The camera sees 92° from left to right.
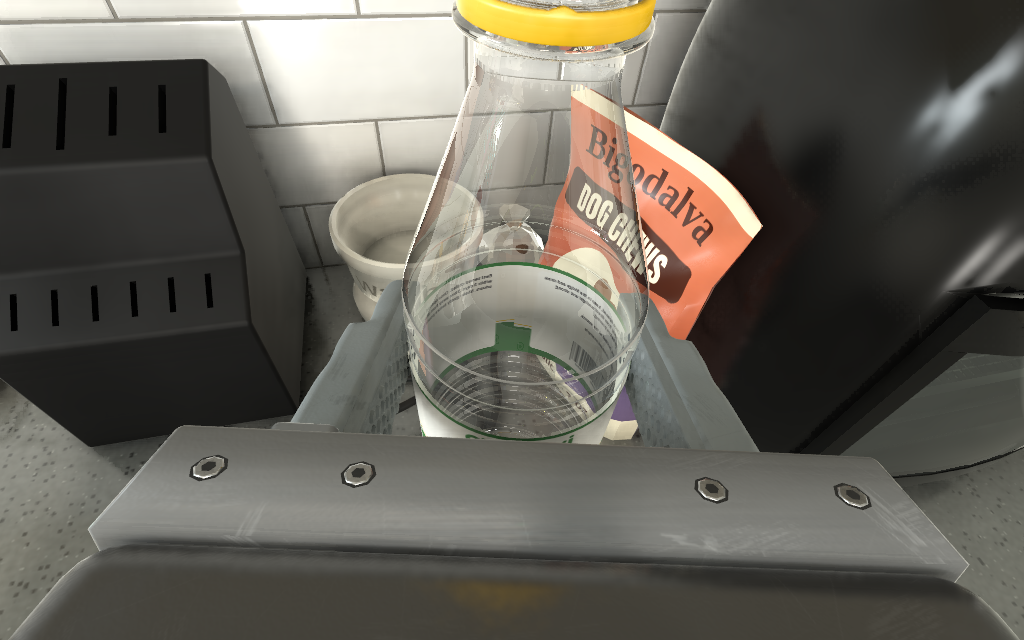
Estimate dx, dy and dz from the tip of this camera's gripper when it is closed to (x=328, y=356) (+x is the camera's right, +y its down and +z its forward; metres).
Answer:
(-0.163, 0.034, 0.266)

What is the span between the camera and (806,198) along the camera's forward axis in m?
0.240

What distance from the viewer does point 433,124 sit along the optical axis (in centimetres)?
41.6

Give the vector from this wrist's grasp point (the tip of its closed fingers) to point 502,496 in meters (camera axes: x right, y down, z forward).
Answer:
(-0.003, 0.027, -0.096)

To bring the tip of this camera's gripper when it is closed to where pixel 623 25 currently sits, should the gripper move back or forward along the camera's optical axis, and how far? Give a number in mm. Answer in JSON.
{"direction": "back", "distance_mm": 94}

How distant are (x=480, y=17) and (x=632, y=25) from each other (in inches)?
0.87

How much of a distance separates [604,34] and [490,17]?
16 mm

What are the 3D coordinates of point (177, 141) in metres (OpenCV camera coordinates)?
(-0.188, -0.100, 0.276)

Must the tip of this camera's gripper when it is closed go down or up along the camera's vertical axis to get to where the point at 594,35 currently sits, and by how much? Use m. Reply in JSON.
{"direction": "up", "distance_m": 0.038}

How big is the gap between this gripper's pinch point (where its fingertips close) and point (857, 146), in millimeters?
175

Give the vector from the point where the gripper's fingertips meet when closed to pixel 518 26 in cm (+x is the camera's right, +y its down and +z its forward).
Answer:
(-0.1, -3.9, -9.5)

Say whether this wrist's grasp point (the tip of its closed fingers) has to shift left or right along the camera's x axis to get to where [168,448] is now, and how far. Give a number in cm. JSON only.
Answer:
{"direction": "left", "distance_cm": 5.2}

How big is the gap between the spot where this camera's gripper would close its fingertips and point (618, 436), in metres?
0.257

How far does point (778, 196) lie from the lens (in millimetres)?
255

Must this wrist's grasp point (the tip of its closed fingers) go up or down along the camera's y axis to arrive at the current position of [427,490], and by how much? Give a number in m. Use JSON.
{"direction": "down", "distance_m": 0.026}

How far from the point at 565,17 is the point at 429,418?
0.104 m

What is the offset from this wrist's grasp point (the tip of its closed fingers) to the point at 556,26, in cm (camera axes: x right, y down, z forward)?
(0.4, -3.8, -9.6)

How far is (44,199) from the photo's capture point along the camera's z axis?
269 mm

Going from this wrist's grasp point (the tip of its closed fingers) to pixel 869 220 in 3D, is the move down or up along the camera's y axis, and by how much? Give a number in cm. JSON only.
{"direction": "up", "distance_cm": 4.2}

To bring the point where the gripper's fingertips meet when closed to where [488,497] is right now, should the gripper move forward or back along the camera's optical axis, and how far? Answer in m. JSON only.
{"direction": "back", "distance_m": 0.097}
